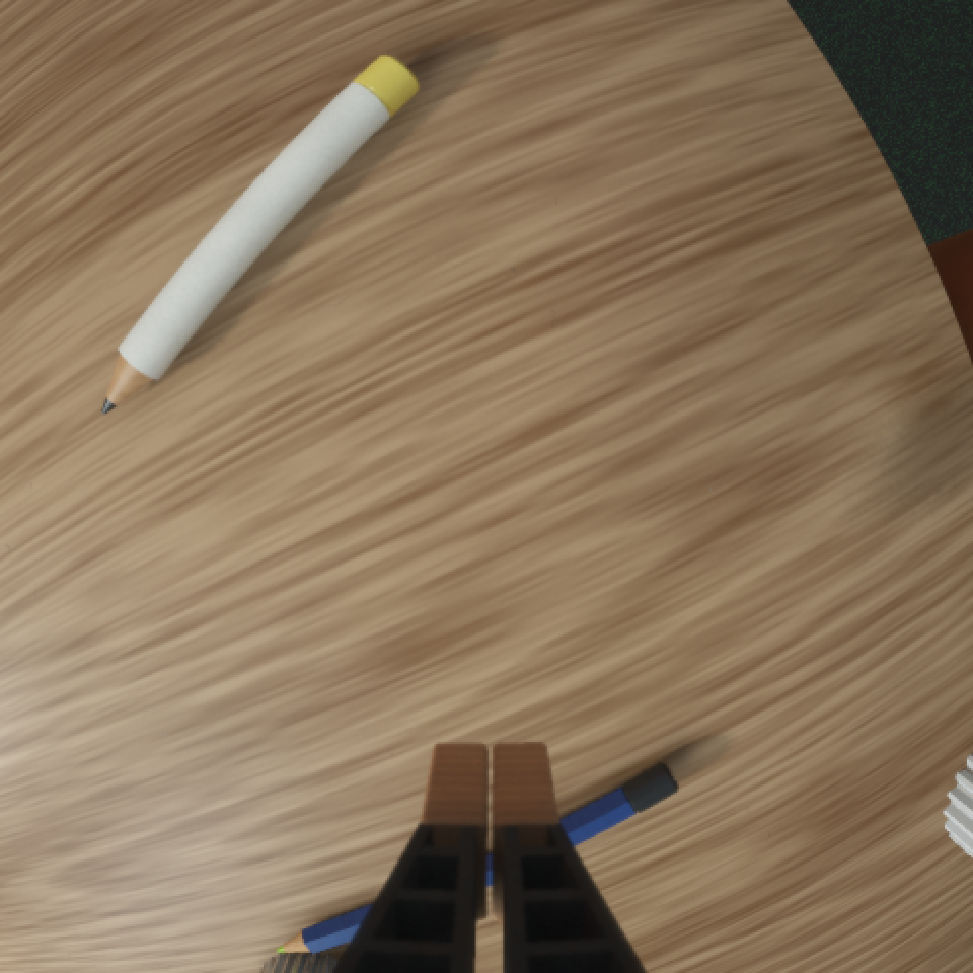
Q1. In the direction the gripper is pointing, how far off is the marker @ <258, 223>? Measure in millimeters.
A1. 42

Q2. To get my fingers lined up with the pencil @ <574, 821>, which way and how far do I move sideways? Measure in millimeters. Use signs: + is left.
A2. -22

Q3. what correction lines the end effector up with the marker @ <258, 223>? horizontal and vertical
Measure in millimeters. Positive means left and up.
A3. [+52, +106]

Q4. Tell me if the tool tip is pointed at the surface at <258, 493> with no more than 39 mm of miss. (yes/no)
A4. No.

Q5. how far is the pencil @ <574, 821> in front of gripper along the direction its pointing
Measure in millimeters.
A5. 46

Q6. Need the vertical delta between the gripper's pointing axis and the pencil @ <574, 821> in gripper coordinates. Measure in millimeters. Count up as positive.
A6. -39

